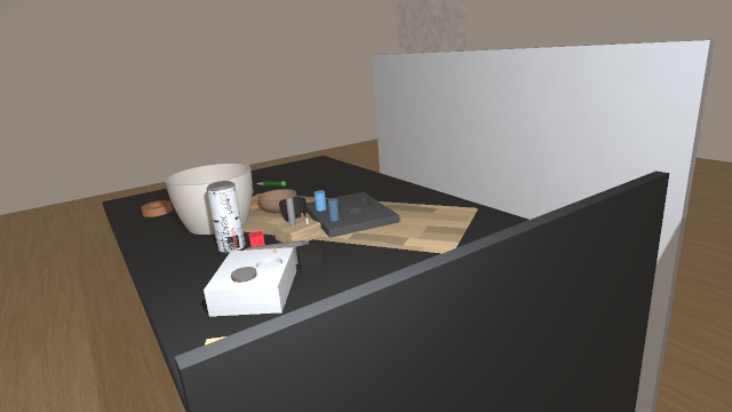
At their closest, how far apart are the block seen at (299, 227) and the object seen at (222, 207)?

Around 0.06 m.

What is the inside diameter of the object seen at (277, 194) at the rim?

Around 0.08 m.

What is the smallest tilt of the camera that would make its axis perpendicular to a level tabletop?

Around 71 degrees.

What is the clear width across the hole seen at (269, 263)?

Around 0.04 m.

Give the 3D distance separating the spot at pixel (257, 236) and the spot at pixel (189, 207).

Around 0.18 m.

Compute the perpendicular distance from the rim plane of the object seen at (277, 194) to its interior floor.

Around 0.04 m.

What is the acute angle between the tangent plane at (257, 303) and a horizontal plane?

Around 90 degrees.

